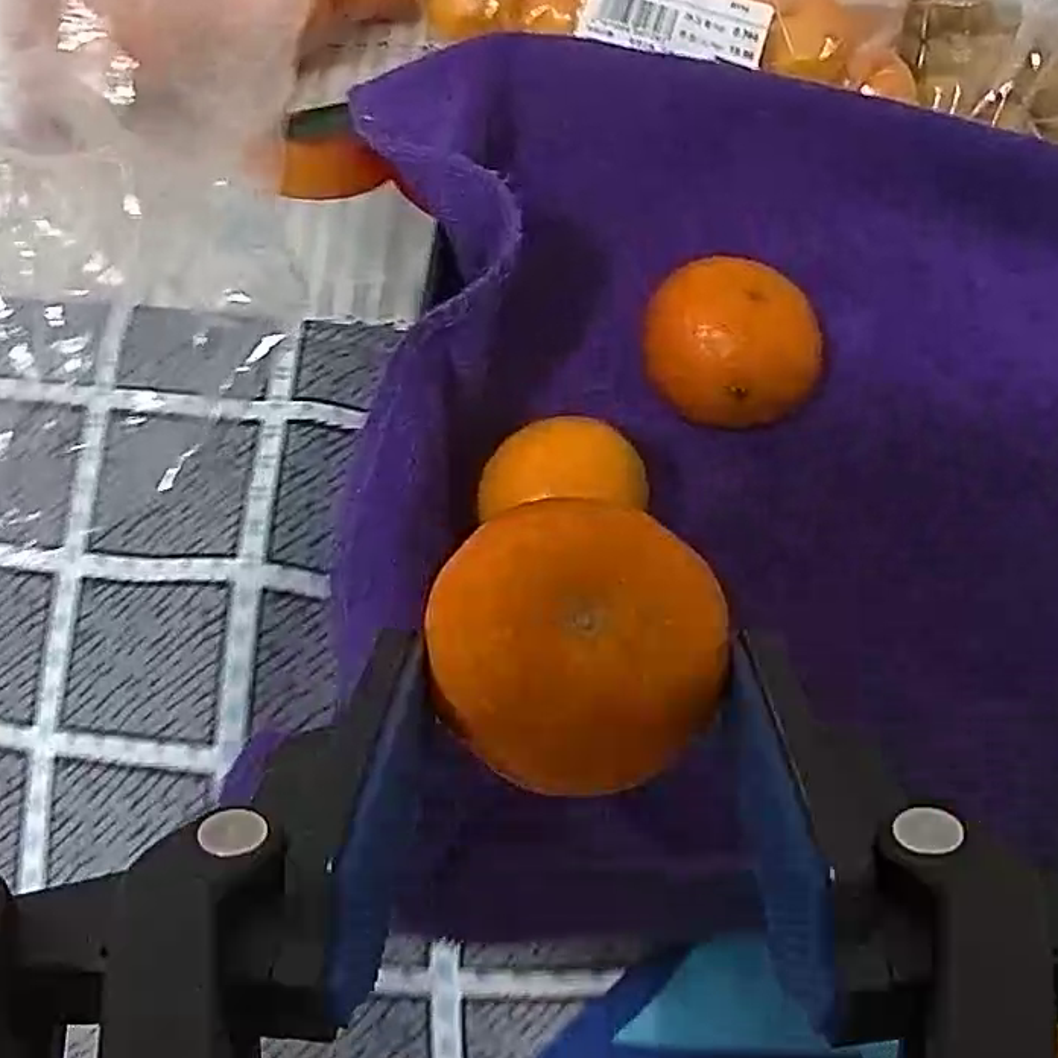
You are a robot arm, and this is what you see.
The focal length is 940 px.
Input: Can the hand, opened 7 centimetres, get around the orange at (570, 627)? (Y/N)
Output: Y.
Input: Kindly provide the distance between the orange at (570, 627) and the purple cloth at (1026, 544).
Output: 15.7 centimetres.
